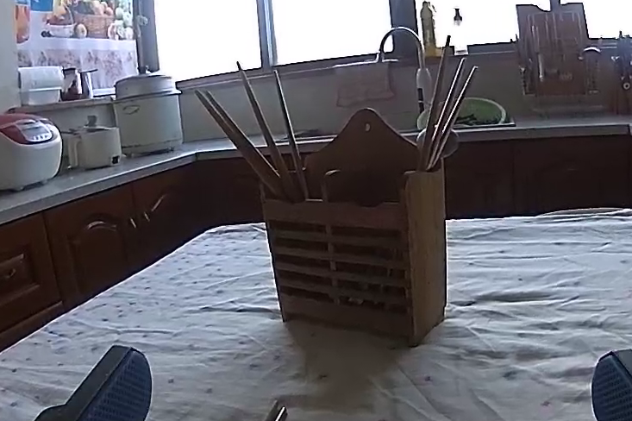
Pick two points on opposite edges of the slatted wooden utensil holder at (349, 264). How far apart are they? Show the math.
Real size ≈ 15.7 cm
Edge pixels: (276, 283), (446, 251)
Apparent size = √((446 − 276)² + (283 − 251)²) = 173 px
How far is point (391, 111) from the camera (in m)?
2.124
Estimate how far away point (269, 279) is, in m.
0.596
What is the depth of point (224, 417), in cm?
32.6
